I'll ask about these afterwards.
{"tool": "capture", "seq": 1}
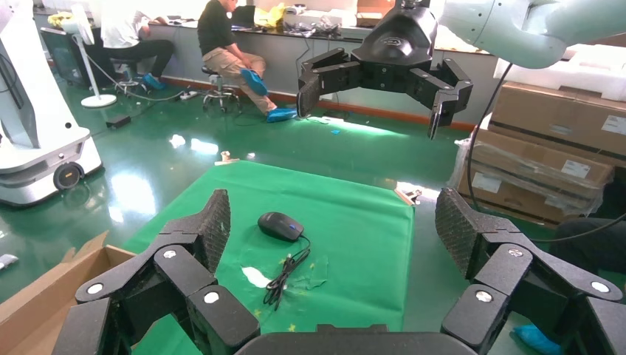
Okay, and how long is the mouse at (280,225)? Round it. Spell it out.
four inches
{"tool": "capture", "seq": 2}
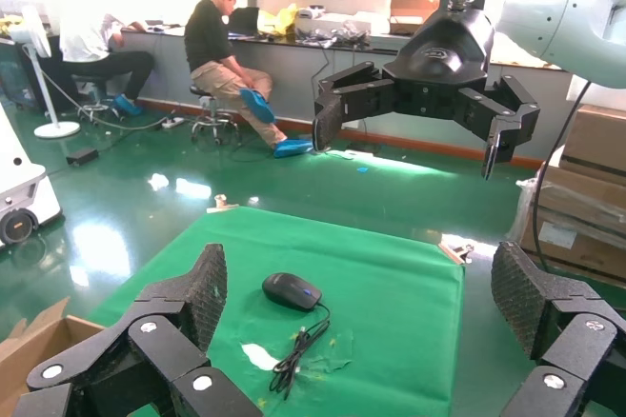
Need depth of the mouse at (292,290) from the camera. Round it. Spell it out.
twenty-eight inches
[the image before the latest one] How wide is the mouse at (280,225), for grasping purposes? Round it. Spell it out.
two inches
